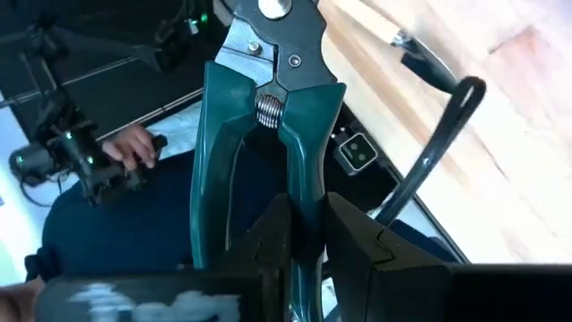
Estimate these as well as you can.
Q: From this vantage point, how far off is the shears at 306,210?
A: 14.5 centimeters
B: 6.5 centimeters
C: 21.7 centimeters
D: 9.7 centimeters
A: D: 9.7 centimeters
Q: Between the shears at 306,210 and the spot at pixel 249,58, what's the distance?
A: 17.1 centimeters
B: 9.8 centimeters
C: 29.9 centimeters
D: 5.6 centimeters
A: D: 5.6 centimeters
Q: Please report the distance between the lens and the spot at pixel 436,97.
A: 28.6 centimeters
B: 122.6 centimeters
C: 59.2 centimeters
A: A: 28.6 centimeters
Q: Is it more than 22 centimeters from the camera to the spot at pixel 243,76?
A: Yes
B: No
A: B: No
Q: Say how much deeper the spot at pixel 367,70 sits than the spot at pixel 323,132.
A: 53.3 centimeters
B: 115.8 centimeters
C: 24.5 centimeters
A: C: 24.5 centimeters
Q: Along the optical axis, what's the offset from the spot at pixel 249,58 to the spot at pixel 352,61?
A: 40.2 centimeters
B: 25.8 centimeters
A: B: 25.8 centimeters
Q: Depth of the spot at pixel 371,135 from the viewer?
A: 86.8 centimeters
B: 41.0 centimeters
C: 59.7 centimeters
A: B: 41.0 centimeters
